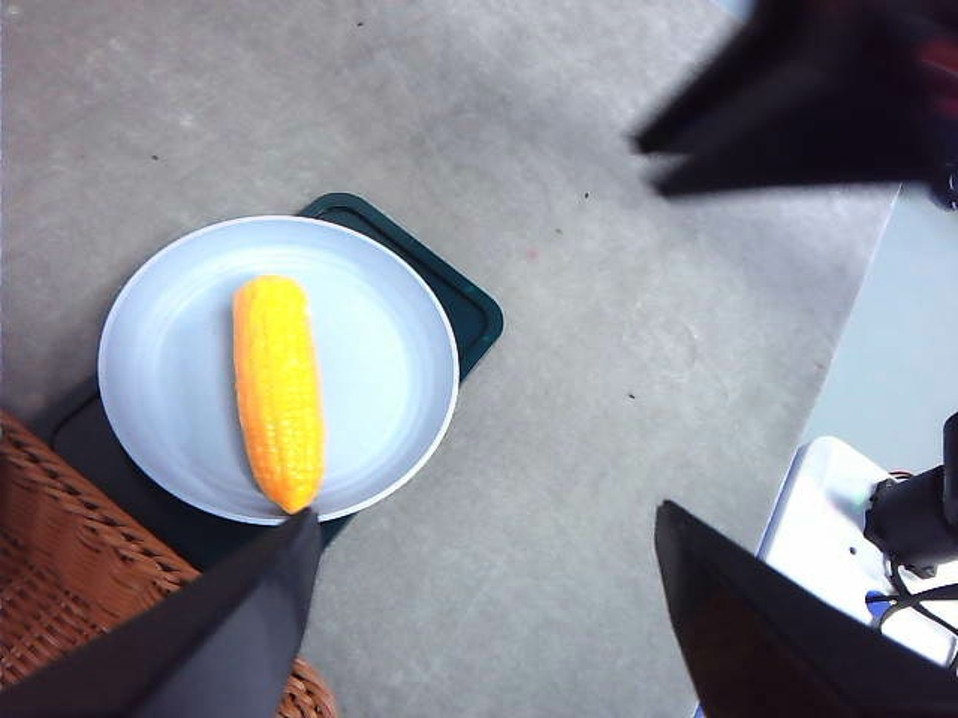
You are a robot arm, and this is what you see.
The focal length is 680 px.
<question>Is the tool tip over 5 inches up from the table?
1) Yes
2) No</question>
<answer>1</answer>
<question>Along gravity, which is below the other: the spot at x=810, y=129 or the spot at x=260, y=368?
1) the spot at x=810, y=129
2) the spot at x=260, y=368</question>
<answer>2</answer>
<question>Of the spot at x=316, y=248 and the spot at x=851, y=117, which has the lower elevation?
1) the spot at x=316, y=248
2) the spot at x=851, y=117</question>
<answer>1</answer>
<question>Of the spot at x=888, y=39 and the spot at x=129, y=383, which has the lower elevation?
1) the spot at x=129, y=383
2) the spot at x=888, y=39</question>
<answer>1</answer>
